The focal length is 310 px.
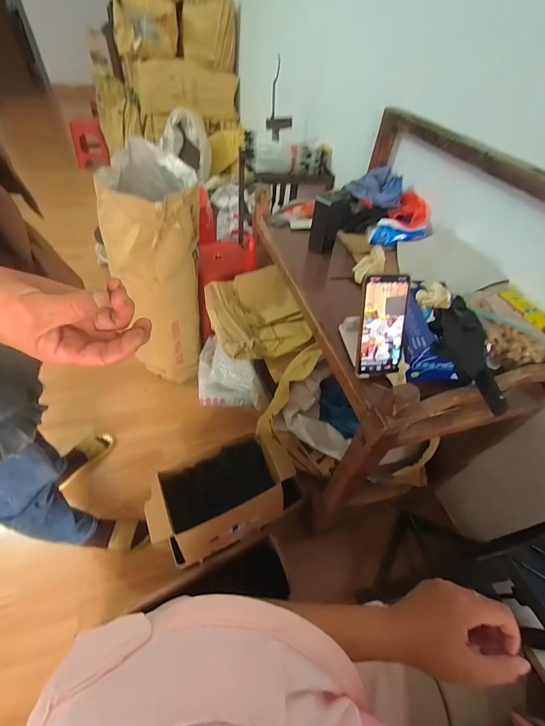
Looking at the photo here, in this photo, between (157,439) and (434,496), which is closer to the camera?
(434,496)

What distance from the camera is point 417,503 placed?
1.093 metres

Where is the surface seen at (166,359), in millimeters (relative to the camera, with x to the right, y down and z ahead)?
(-462, -16, 1360)

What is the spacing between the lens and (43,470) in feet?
2.109

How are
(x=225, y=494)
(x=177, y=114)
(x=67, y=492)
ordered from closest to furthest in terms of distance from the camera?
(x=225, y=494) < (x=67, y=492) < (x=177, y=114)

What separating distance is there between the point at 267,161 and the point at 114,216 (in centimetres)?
69.5

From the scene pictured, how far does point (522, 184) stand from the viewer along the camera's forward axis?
615 millimetres

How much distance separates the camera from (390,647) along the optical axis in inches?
12.27

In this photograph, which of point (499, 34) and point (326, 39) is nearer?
point (499, 34)

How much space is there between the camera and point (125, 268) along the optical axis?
3.168 feet

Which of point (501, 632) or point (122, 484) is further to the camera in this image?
point (122, 484)

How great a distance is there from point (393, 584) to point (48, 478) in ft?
3.202

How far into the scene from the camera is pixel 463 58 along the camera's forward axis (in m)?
1.131

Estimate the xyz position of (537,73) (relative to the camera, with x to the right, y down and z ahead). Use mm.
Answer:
(750, -819, 882)

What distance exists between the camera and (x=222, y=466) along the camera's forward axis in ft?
2.350

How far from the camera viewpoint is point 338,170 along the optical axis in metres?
1.509

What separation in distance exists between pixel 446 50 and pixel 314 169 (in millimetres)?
621

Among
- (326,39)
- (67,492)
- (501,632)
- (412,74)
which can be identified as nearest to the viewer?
(501,632)

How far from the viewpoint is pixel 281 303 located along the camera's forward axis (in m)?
1.049

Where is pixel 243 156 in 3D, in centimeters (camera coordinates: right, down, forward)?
(-12.8, -91.0, 137.3)

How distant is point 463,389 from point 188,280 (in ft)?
3.131

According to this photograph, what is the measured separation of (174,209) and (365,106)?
3.297 ft

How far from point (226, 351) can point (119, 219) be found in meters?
0.482
